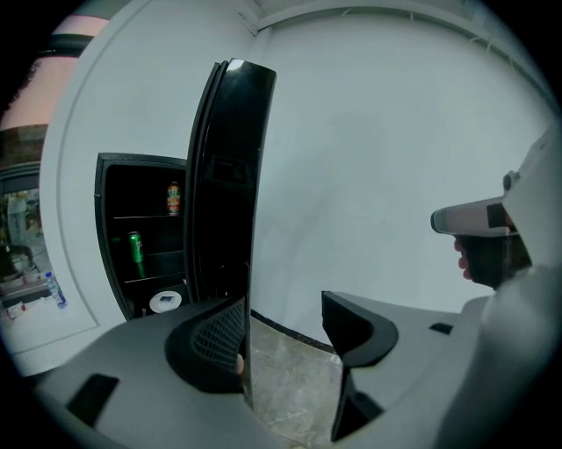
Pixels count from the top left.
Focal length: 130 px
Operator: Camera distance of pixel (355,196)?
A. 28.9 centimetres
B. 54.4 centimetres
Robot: B. 54.4 centimetres
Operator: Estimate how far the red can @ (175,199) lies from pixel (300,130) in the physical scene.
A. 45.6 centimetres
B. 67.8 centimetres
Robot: B. 67.8 centimetres
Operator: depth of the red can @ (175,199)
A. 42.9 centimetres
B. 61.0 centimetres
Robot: A. 42.9 centimetres
